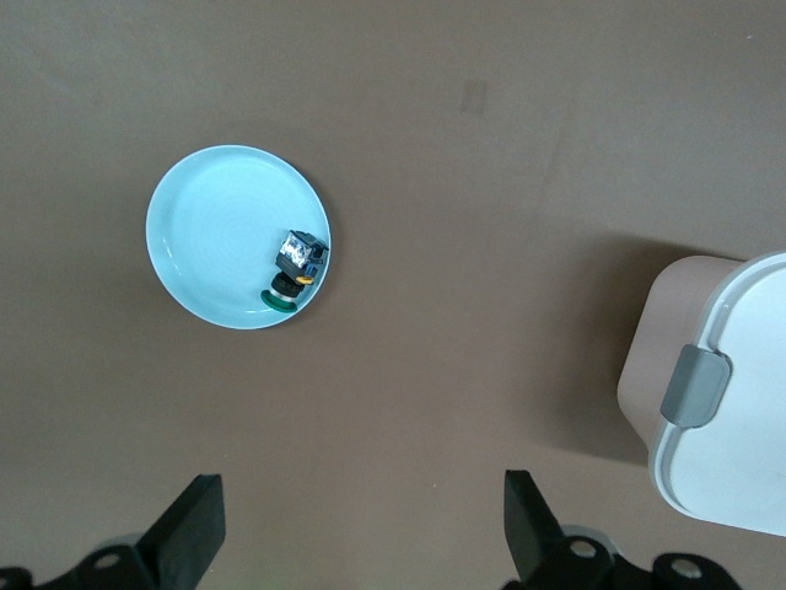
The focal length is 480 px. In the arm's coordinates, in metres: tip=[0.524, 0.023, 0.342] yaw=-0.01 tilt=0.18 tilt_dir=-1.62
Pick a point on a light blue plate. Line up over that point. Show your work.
Light blue plate: pixel (209, 234)
Going straight down, the gripper lands at: (389, 270)
Error right in the image: about -0.184 m
Error up in the image: about 0.043 m
Image right, in the arm's axes = (cos(yaw), sin(yaw)) = (cos(-0.01), sin(-0.01)) = (1.000, -0.010)
Image up, in the arm's axes = (-sin(yaw), cos(yaw)) = (0.010, 1.000)
Move = error right * image right + error up * image up = -0.184 * (1.000, -0.010) + 0.043 * (0.010, 1.000) = (-0.184, 0.045) m
Goal = tip + move = (0.524, 0.023) + (-0.184, 0.045) = (0.340, 0.068) m
Distance to move = sqrt((-0.184)^2 + 0.045^2) = 0.189 m
Lined up already (within 0.02 m)? 0.189 >= 0.02, so no
